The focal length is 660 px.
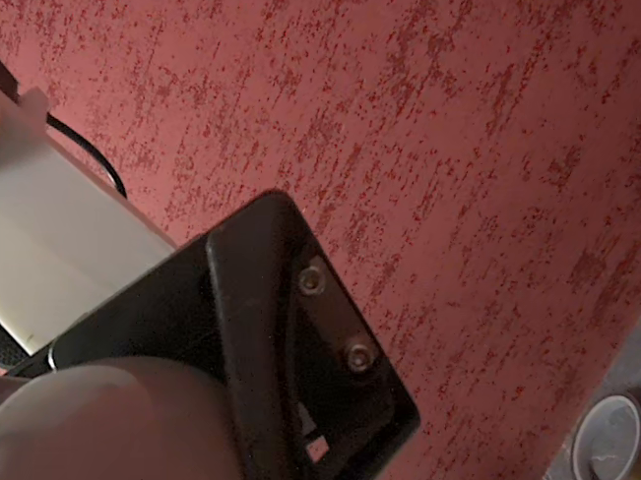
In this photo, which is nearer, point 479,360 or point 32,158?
point 32,158

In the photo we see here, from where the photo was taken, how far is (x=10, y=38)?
0.628 meters

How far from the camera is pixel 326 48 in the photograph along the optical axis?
25.16 inches

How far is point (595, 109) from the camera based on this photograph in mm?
659

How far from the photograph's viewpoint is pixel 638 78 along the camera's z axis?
65.4 centimetres

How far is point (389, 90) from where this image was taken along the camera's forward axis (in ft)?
2.127

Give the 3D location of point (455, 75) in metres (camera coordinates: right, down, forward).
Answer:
(0.127, -0.143, 0.647)

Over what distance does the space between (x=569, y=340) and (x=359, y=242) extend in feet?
0.815

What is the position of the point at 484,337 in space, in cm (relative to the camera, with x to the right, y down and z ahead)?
(17.5, 10.0, 70.6)

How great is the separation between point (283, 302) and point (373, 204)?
551mm

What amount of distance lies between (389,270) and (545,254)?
16.1 cm

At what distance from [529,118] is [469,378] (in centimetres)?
26.0

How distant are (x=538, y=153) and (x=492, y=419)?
0.895 ft

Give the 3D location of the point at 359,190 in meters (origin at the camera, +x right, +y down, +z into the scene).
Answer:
(0.039, -0.043, 0.668)

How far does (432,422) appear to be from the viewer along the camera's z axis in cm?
72.7

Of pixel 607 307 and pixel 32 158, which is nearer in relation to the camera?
pixel 32 158

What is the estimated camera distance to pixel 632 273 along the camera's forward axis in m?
0.696

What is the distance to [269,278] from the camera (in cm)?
13.0

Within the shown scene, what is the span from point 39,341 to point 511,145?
0.570 meters

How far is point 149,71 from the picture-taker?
2.092ft
